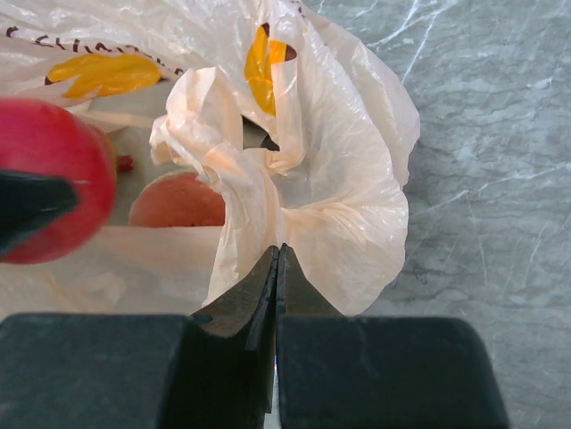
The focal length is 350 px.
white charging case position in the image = Not in frame
